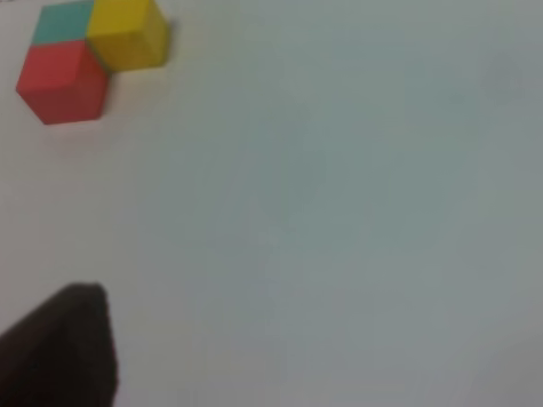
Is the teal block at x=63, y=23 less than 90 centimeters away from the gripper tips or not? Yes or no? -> yes
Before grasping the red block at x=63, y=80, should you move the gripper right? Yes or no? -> no
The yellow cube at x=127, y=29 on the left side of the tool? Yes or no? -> yes
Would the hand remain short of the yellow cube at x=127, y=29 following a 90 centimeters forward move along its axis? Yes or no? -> no
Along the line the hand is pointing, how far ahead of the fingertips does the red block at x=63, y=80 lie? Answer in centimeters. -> 34.7 centimeters
